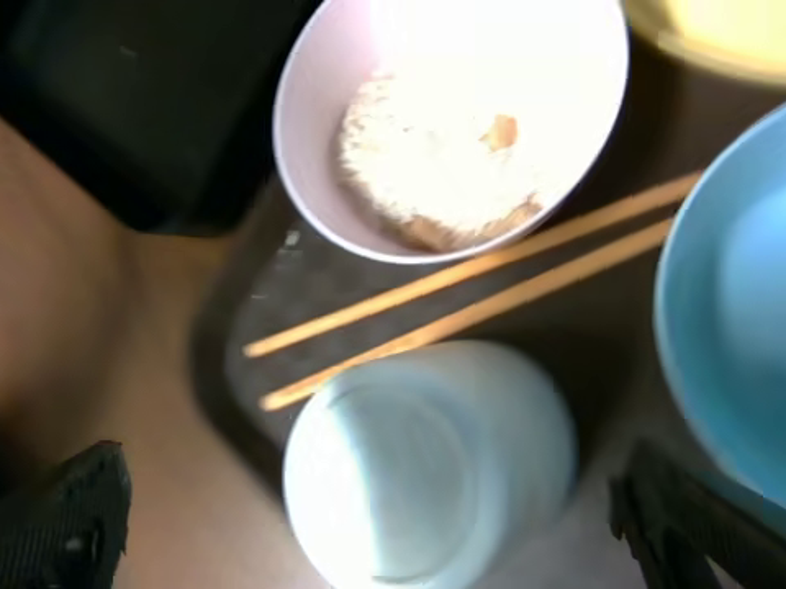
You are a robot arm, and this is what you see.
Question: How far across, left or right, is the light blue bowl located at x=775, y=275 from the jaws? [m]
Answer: 0.129 m to the right

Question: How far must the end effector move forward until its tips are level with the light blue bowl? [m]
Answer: approx. 0.083 m

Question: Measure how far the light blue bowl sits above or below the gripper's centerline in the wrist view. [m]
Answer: 0.007 m up

